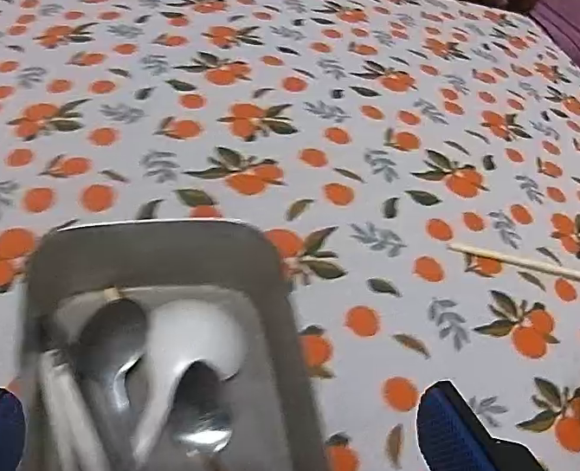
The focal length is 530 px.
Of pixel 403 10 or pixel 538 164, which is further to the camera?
pixel 403 10

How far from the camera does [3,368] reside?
0.788ft

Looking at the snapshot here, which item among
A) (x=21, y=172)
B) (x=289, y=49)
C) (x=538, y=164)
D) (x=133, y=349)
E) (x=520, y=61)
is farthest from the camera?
(x=520, y=61)

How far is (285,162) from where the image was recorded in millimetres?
386

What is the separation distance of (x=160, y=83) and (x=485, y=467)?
405 millimetres

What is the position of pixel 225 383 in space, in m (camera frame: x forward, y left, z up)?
(0.237, 0.029, -0.068)

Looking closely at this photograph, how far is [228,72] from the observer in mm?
454

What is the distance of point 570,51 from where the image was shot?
915mm

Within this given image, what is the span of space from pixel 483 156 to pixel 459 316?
18.2 cm

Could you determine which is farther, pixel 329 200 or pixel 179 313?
pixel 329 200

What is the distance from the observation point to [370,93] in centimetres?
47.4

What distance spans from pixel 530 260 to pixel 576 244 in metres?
0.07

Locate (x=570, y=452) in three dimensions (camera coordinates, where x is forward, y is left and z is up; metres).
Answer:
(0.271, -0.173, -0.128)

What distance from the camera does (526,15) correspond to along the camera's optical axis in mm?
835

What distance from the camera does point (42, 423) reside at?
0.723 feet

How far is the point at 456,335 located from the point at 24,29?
0.48 metres

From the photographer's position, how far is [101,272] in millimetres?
269

